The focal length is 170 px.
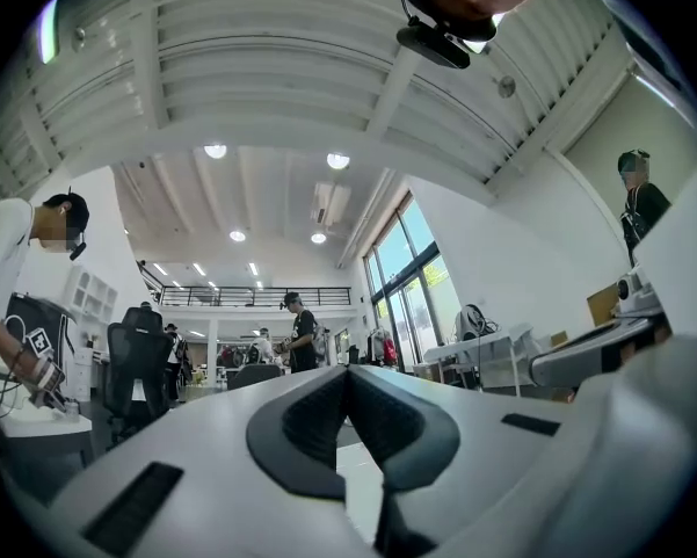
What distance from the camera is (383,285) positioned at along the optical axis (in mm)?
5391

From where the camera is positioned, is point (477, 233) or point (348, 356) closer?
point (477, 233)

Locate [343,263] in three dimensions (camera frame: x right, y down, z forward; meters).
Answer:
(-0.194, -0.634, 7.277)

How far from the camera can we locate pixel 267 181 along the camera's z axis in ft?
15.784

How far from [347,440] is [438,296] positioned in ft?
10.073

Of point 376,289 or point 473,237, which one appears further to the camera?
point 376,289

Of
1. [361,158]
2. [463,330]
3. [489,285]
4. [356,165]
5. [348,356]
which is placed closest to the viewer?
[361,158]

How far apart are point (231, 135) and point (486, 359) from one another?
3331mm

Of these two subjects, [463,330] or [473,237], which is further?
[473,237]

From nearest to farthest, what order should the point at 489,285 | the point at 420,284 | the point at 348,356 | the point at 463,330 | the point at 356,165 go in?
the point at 463,330, the point at 489,285, the point at 420,284, the point at 356,165, the point at 348,356

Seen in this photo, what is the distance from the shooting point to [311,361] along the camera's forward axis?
5.563ft

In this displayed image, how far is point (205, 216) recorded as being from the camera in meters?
5.302

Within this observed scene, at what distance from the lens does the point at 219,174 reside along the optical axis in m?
4.184

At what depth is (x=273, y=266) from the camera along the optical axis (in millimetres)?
6453

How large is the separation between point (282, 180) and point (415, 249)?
14.697ft

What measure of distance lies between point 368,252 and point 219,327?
6.112 metres

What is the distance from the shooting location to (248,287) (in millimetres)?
6025

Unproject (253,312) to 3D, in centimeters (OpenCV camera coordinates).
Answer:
(-327.1, 115.9, 551.9)

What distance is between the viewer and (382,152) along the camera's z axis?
1.369 meters

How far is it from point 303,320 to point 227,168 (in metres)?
5.388

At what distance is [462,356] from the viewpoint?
212.2cm

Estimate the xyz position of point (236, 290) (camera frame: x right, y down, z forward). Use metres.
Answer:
(-4.230, 0.431, 5.900)

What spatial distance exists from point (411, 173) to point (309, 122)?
1.069 metres
